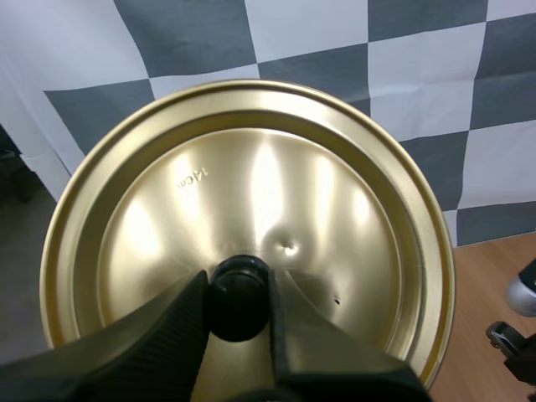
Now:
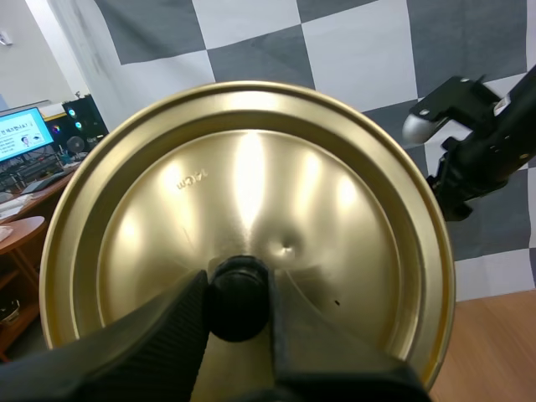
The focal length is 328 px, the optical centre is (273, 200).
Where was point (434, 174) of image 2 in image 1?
hidden
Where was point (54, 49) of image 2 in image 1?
out of view
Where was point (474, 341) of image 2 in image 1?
hidden
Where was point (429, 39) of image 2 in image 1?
out of view
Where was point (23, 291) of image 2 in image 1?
out of view
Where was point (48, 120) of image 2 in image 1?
out of view
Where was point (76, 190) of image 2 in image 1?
moved
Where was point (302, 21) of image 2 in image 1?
out of view
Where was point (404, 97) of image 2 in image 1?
[352, 39]
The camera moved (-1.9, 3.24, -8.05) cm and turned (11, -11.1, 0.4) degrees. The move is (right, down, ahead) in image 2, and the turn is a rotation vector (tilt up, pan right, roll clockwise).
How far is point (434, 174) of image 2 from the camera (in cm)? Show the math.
Same point in image 1: hidden, so can't triangulate
Depth ≈ 56.0 cm
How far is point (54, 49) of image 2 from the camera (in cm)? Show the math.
Same point in image 1: out of view, so can't triangulate
Depth ≈ 340.9 cm
